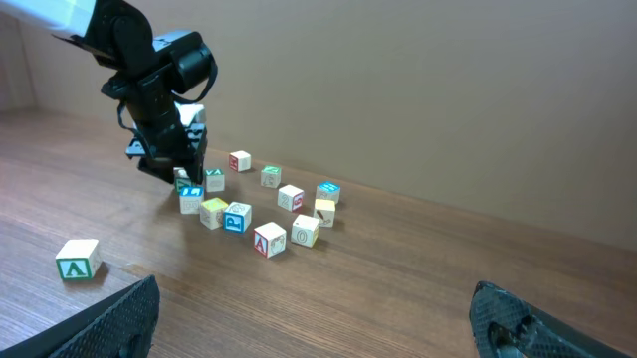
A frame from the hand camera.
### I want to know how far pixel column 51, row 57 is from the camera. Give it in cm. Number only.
80.8

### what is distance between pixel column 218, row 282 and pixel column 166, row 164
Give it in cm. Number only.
19.6

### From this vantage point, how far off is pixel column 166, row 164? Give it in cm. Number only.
45.3

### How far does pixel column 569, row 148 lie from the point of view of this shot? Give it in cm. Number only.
50.6

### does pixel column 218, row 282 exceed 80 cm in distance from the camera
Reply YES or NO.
NO

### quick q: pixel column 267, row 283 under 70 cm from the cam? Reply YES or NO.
YES

